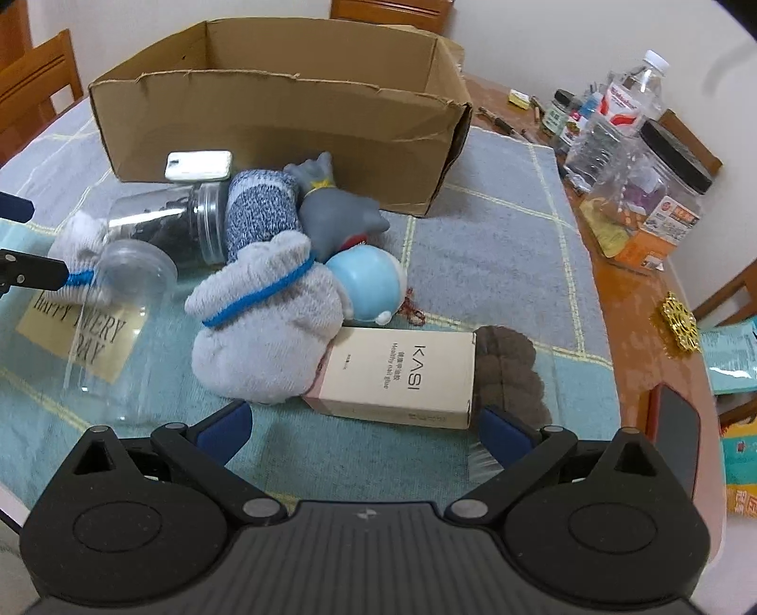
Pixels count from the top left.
Prompt: Compare the depth of the open cardboard box located at [283, 118] and the beige KASI box located at [397, 378]; which is closer to the camera?
Response: The beige KASI box.

Prompt: Looking at the picture, what's the actual width of the beige KASI box located at [397, 378]? No need to be exact. Write numbers in words.
Response: Four centimetres.

Prompt: For this photo, is the blue knit sock located at [263, 212] or the grey rolled glove located at [270, 322] closer to the camera?
Response: The grey rolled glove.

Prompt: Tell me the actual length of the beige KASI box located at [397, 378]. No need to be exact. Write numbers in words.
Response: Seven centimetres.

Prompt: What distance is the grey shark toy located at [341, 212] from the camera at? No need to be exact. Write numbers in words.
Response: Twenty-one centimetres.

Prompt: Range to the blue-white toy located at [369, 283]? No need to be exact. Write numbers in words.
Response: Eighteen centimetres.

